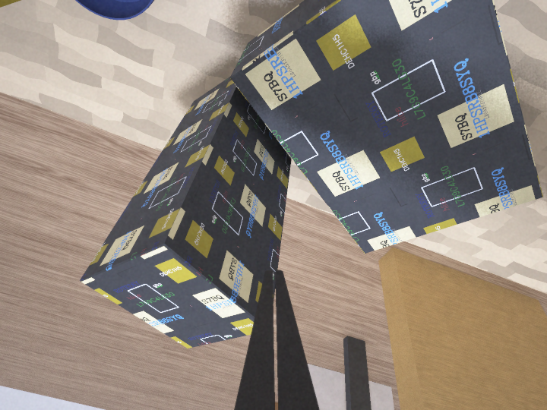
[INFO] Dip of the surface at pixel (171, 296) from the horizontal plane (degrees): 0 deg
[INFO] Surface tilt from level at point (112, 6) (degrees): 66 deg
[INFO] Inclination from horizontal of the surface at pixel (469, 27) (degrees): 0 deg
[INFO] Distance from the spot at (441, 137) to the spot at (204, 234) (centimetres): 19.4 cm
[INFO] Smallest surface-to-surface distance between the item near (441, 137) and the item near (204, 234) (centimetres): 1.4 cm
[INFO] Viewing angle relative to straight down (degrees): 43 deg
